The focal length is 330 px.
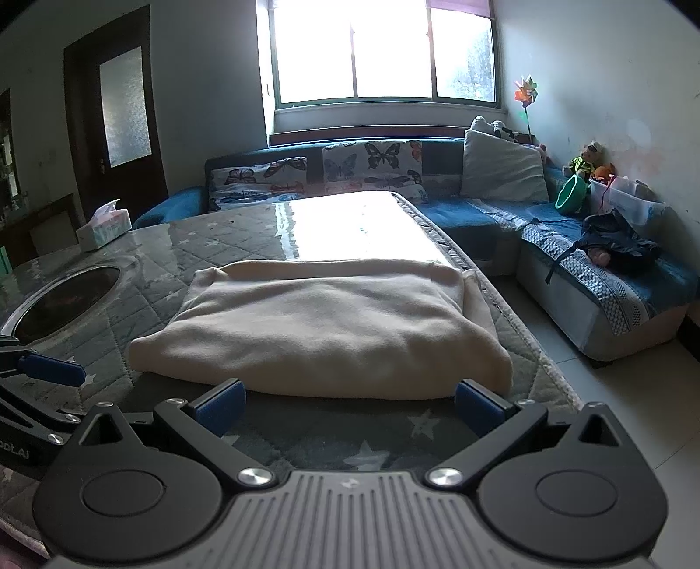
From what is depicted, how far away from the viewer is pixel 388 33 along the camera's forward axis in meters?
2.086

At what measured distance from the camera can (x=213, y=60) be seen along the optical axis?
1547 millimetres

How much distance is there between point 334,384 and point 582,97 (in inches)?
94.33

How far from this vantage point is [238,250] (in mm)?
449

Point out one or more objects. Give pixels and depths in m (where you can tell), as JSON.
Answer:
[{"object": "colourful paper pinwheel", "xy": [526, 94], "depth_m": 1.717}, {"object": "wide window", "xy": [385, 53]}, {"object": "tissue box", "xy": [105, 228], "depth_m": 0.576}, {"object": "plain grey pillow", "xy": [503, 173], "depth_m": 1.784}, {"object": "blue L-shaped corner sofa", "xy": [503, 219], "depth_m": 1.489}, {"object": "green plastic bowl", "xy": [571, 193], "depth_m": 1.410}]

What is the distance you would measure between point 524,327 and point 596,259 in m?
1.128

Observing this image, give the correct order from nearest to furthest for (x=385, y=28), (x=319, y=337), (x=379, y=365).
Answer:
(x=379, y=365) < (x=319, y=337) < (x=385, y=28)

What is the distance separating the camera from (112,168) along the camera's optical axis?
195.5 centimetres

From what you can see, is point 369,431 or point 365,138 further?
point 365,138

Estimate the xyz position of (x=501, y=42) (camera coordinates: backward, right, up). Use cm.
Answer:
(-200.2, 139.0, 238.6)

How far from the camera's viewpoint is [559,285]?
1.176 meters

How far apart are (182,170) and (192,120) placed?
1.182 ft

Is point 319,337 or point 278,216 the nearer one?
point 319,337

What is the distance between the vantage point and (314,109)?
231.0 centimetres

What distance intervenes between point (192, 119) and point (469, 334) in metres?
2.274

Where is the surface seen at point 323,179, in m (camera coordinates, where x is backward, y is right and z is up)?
(-1.847, -0.147, 0.744)

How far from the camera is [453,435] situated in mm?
172

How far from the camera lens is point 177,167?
188.5cm
